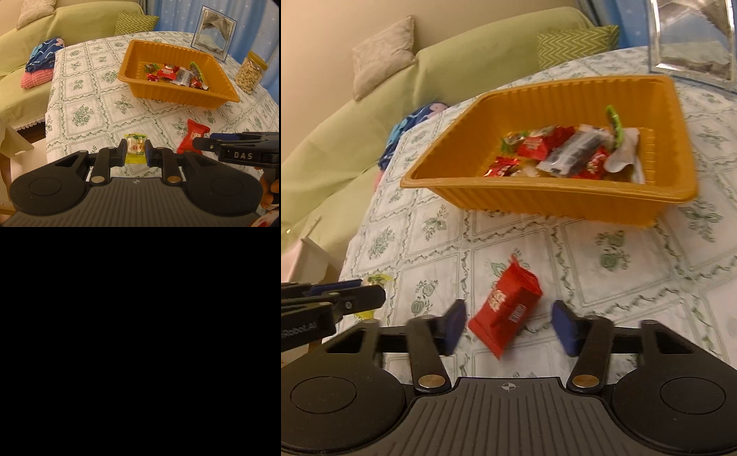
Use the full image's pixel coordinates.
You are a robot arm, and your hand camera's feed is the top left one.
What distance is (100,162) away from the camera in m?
0.077

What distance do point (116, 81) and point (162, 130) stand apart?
0.551 feet

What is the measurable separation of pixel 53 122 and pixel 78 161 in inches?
8.04

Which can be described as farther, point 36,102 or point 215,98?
point 36,102

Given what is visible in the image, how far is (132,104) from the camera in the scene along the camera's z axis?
0.274m

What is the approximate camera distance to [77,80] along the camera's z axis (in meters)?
0.314

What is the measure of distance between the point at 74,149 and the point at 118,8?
1370 mm

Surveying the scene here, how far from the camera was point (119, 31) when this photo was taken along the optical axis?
101.8 cm

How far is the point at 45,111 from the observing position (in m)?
0.898

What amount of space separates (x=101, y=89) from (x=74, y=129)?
4.60 inches

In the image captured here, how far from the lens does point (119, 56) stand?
0.398 m

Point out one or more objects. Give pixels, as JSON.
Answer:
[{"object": "cashew jar", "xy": [249, 72]}, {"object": "sofa", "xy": [22, 97]}, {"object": "bench", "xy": [27, 155]}, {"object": "orange tray", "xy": [174, 92]}]

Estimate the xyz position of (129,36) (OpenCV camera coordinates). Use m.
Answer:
(-0.032, -0.334, 0.524)

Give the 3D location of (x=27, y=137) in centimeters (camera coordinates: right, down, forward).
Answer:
(-103.1, 25.0, 88.8)

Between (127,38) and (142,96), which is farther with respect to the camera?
(127,38)

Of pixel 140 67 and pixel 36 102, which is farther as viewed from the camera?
pixel 36 102

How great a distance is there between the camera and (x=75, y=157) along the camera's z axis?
83 mm

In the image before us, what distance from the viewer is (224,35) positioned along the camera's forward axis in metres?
0.396
